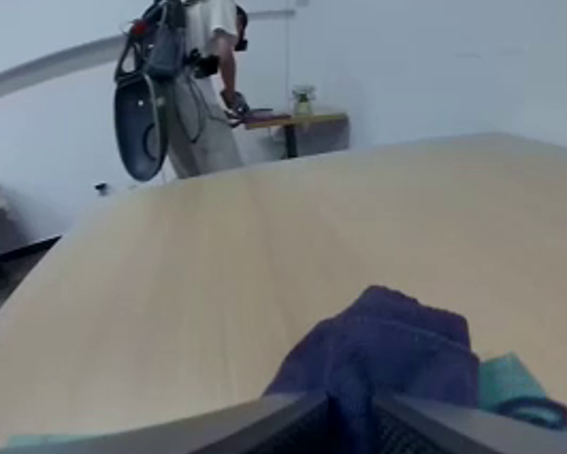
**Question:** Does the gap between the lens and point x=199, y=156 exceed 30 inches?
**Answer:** Yes.

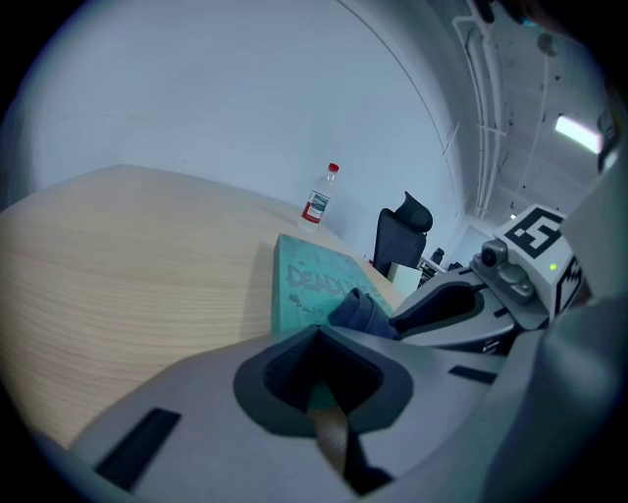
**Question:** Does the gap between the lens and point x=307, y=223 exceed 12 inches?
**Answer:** Yes.

